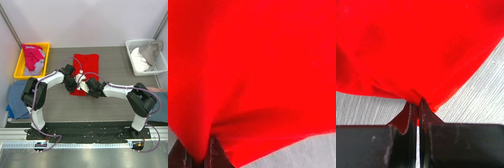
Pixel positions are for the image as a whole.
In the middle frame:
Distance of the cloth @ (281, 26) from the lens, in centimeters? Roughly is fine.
14cm.
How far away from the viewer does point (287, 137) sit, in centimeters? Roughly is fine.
It's roughly 16cm from the lens.
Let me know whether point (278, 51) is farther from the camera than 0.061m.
Yes
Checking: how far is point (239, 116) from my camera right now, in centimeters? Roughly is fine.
About 15cm from the camera.
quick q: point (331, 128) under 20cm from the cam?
Yes
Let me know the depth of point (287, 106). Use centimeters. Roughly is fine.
Point (287, 106) sits about 15cm away.
